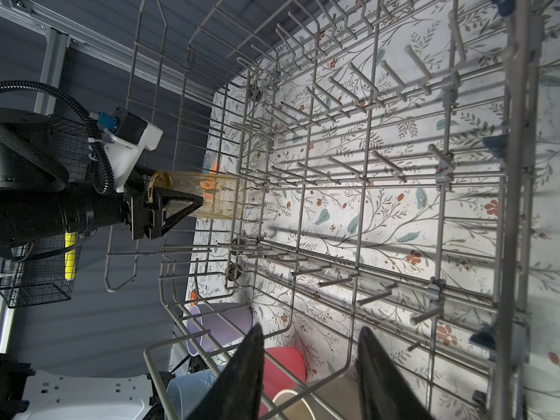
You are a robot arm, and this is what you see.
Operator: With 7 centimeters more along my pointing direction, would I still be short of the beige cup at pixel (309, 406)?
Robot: Nope.
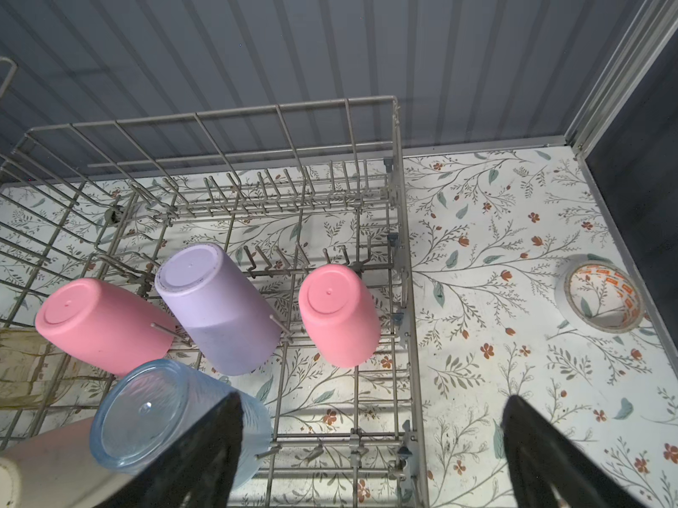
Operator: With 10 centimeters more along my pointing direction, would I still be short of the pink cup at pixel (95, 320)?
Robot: Yep.
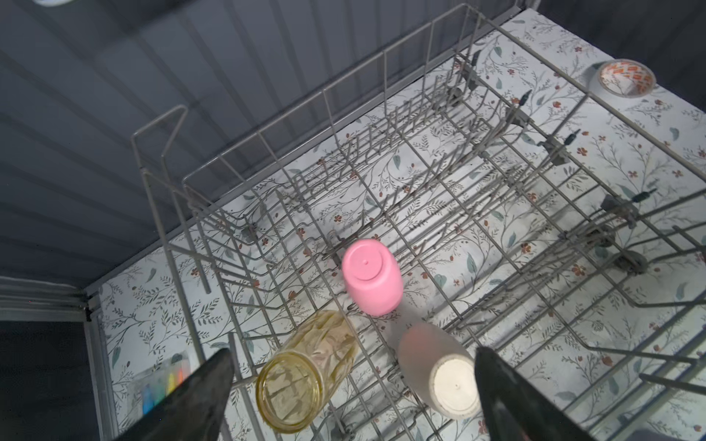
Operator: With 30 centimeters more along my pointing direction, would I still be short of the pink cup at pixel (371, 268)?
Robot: Nope.
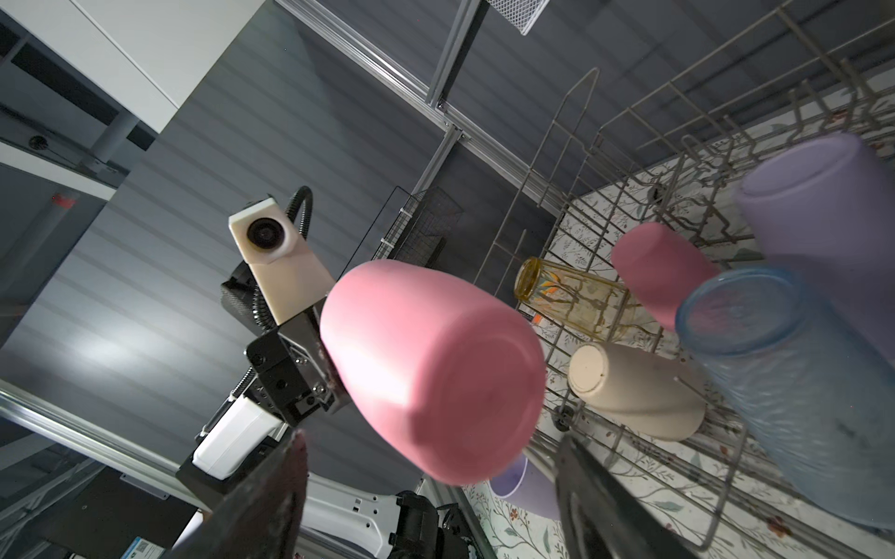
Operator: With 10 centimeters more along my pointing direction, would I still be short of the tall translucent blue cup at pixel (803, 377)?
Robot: Nope.
